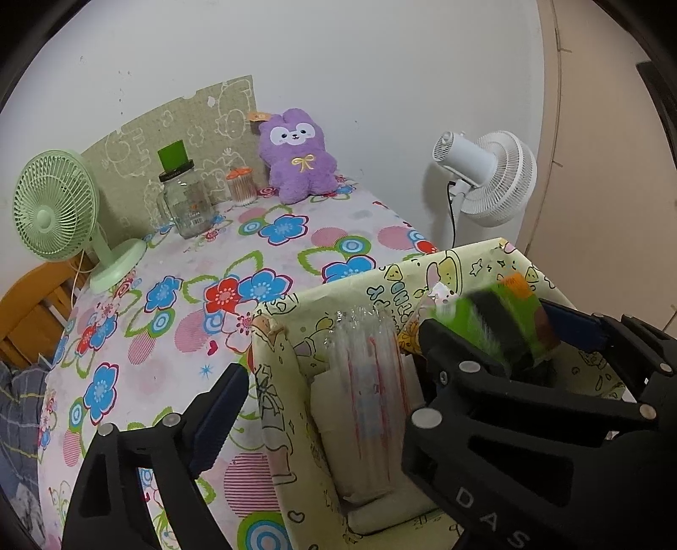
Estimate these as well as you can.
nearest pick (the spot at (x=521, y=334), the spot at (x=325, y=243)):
The spot at (x=521, y=334).
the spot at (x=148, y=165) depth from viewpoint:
40.7 cm.
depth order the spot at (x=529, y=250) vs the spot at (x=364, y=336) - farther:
The spot at (x=529, y=250).
